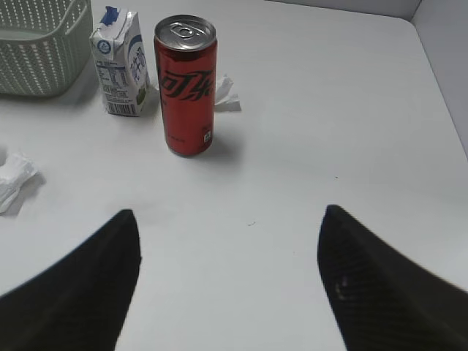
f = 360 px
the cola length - 6 inches
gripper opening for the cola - 2 inches
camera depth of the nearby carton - 15 inches
